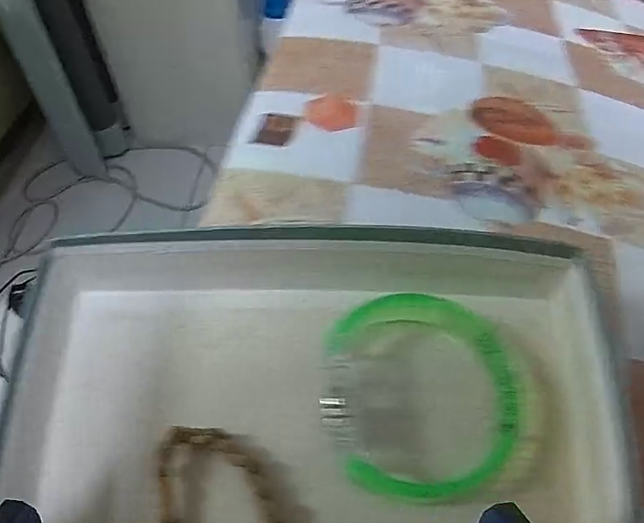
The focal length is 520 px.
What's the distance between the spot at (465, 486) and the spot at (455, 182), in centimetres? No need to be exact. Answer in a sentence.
Taking depth into account, the spot at (465, 486) and the spot at (455, 182) are 15 centimetres apart.
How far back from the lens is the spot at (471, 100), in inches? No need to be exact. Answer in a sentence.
The spot at (471, 100) appears at a camera distance of 11 inches.
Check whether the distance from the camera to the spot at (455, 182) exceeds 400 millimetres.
No
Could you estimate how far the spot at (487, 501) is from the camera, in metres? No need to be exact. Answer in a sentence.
The spot at (487, 501) sits 0.16 metres from the camera.
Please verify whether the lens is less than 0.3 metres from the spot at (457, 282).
Yes
